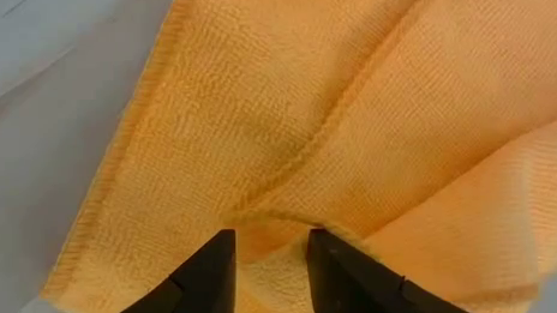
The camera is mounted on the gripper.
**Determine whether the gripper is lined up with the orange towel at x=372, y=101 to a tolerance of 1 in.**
no

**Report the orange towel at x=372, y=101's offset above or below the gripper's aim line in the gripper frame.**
up: 1.5 in

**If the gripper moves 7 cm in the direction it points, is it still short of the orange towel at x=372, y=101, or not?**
no

